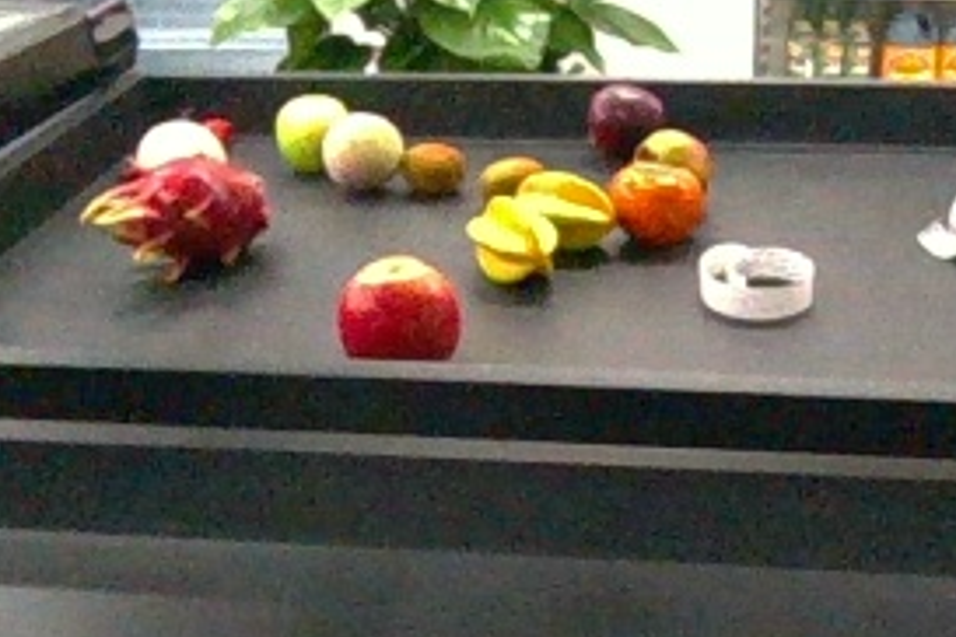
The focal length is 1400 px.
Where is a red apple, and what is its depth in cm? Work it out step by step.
Position in the image: (400, 302)
Edge pixels: (341, 308), (460, 308)
Size in pixels = 460 − 341 = 119 px
Real size ≈ 9.0 cm
Depth = focal length × real size / size in pixels = 1400 × 9.0 / 119 = 105.9 cm
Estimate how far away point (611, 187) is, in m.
1.325
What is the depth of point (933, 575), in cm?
84.9
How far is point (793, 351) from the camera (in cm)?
111.1
